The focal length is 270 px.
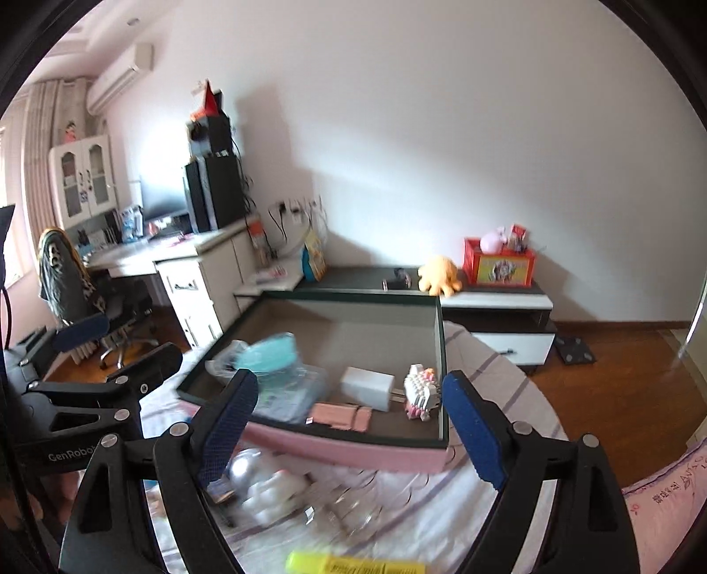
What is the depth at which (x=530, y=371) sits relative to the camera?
111.0cm

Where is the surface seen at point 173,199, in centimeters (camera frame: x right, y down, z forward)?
(-103.4, -61.3, 128.9)

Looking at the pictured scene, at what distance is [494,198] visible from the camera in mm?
1135

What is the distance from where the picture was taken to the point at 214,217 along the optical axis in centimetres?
111.3

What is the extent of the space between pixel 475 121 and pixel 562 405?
4.597 feet

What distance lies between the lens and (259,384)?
265 mm

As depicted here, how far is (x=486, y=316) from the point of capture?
1.08 metres

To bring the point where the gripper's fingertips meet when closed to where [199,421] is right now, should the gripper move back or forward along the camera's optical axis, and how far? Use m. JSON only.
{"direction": "back", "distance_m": 0.058}

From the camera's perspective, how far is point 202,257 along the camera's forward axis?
1.01 m

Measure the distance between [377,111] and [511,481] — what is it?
54.50 inches

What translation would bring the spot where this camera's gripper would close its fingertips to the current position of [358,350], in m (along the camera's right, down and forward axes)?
(0.012, 0.029, 0.238)

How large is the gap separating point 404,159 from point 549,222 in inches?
32.85

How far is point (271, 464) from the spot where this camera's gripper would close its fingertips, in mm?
138

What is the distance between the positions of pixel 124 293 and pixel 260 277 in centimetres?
107.3

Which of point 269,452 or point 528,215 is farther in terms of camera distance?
point 528,215

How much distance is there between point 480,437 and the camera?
0.07m

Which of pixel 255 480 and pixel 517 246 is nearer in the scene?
pixel 255 480

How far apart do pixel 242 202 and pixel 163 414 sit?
1283 mm

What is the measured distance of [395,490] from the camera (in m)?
0.19

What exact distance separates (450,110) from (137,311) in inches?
83.63

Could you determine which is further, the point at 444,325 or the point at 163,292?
the point at 163,292

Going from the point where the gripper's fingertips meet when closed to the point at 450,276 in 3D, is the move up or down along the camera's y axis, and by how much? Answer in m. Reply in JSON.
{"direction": "up", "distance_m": 0.147}

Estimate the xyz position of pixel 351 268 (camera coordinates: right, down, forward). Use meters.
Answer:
(0.015, -0.178, 1.423)

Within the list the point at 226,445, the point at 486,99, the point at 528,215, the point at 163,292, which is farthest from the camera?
the point at 163,292

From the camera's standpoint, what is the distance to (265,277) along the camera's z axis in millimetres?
1299

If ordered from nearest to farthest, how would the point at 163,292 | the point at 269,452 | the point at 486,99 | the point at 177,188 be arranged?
1. the point at 269,452
2. the point at 486,99
3. the point at 177,188
4. the point at 163,292

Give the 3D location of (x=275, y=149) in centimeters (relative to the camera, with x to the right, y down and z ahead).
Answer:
(-37.5, -79.4, 122.3)
